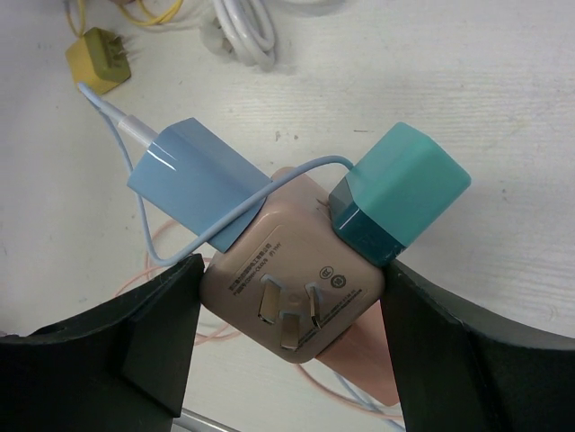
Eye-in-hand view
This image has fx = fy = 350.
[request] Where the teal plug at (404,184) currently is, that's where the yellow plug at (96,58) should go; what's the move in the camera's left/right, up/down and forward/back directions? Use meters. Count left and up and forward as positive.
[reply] -0.202, -0.124, -0.176
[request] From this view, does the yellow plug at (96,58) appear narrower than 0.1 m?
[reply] yes
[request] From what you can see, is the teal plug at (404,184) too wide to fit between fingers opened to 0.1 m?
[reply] no
